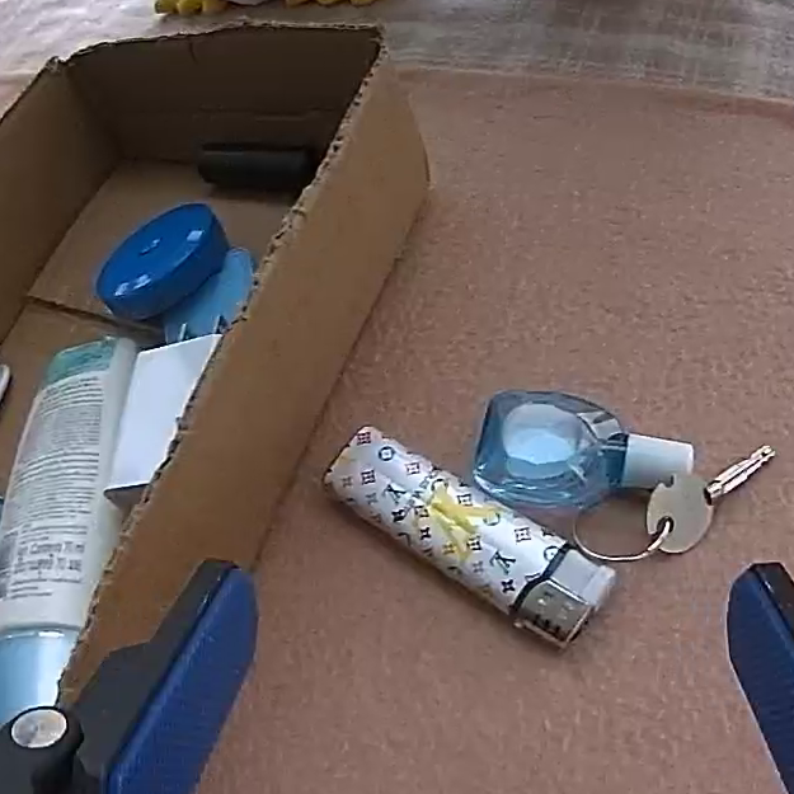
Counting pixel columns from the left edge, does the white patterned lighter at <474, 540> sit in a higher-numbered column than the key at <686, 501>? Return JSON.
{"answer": "no"}
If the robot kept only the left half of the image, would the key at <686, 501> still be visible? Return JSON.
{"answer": "no"}
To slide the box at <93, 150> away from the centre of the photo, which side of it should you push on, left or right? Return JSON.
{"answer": "right"}
